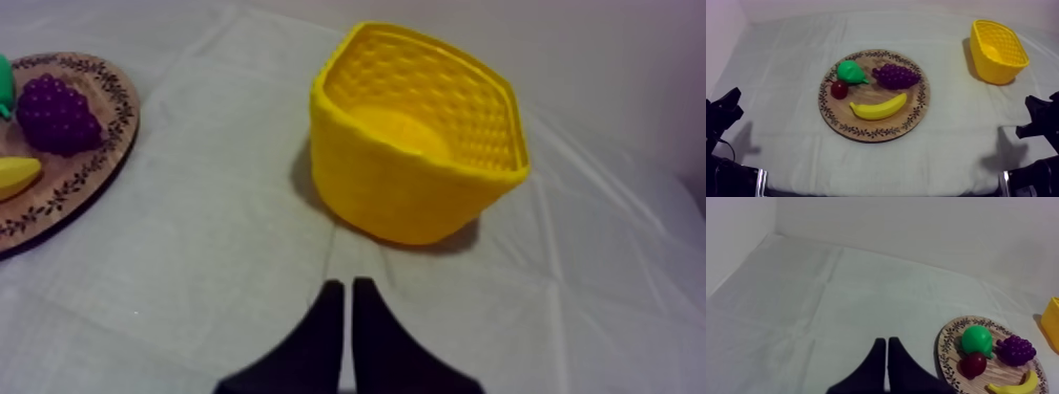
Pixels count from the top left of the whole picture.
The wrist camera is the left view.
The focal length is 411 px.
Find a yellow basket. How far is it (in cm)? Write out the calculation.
Location: (399, 194)
Edges: (312, 86), (506, 192)
Span in pixels = √((506 - 312)² + (192 - 86)²) = 221 px
True span ≈ 16.1 cm
Distance from the camera = focal length · true span / span in pixels = 411 · 16.1 / 221 = 29.9 cm
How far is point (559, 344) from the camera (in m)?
0.323
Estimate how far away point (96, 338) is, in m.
0.214
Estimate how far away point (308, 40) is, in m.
0.545
